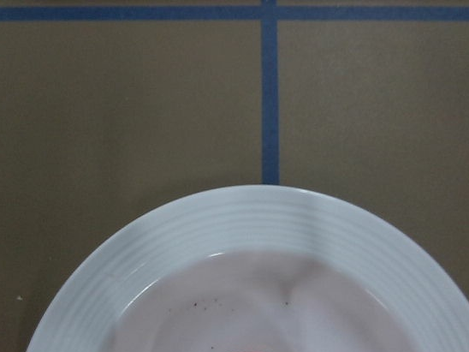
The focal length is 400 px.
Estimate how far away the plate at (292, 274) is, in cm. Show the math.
Physical size ≈ 19.2 cm
Edges: (55, 298), (464, 298)
Apparent size = 464 − 55 = 409 px
Distance from the camera = focal length × physical size / apparent size = 400 × 19.2 / 409 = 18.8 cm
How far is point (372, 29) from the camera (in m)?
0.247
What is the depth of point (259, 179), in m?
0.229
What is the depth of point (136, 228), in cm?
19.3
